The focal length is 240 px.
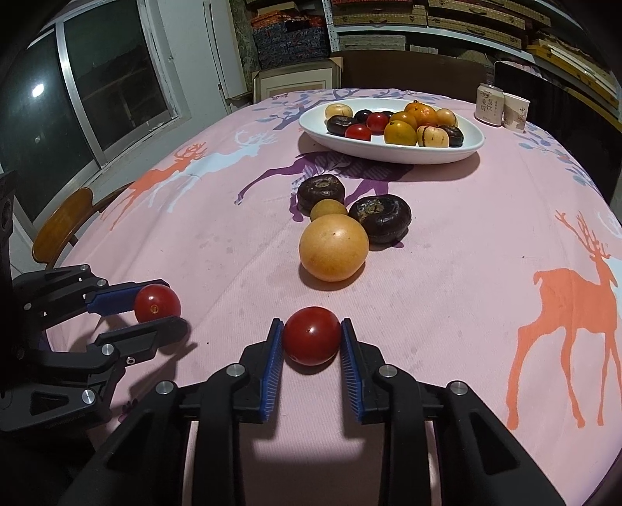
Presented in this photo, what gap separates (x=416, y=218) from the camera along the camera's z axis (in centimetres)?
18.2

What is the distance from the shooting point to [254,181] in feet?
0.839

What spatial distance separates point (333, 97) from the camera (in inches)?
19.95

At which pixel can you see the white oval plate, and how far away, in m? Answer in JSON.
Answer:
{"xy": [462, 150], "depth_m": 0.186}

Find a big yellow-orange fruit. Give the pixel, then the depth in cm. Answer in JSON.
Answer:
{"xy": [334, 248], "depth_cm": 13.6}

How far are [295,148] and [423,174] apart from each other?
174 mm

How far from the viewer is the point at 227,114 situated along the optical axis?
1.325 metres

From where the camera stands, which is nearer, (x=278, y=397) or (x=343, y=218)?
(x=278, y=397)

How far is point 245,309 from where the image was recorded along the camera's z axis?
14.9cm

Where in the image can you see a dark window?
(109, 74)

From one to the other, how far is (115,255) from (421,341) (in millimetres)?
312

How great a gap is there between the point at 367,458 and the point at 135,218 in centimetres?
35.3

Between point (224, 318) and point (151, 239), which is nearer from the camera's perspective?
point (224, 318)

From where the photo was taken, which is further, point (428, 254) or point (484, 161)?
point (484, 161)

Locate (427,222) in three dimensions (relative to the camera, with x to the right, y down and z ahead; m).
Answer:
(0.093, -0.034, 0.176)

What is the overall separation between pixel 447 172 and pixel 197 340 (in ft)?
0.931

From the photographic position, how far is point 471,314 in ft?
0.398

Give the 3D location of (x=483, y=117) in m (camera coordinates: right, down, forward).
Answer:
(0.364, -0.316, 0.342)

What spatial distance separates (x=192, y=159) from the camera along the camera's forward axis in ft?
1.148

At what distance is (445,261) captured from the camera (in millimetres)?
150
